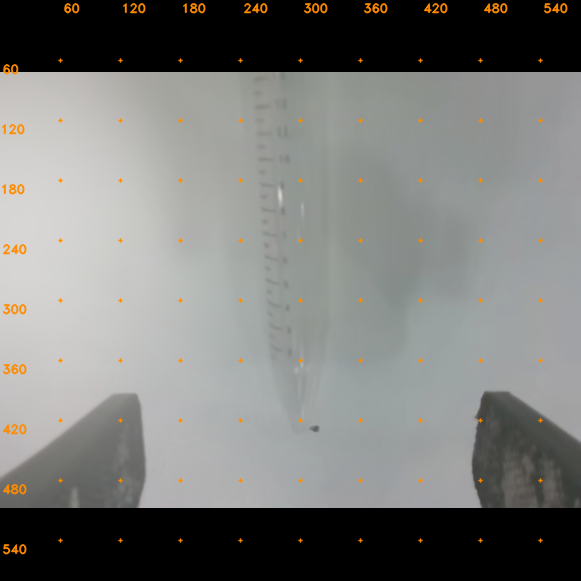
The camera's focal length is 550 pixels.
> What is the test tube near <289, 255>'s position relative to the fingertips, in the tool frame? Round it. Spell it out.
zero centimetres to the left, two centimetres up, six centimetres forward
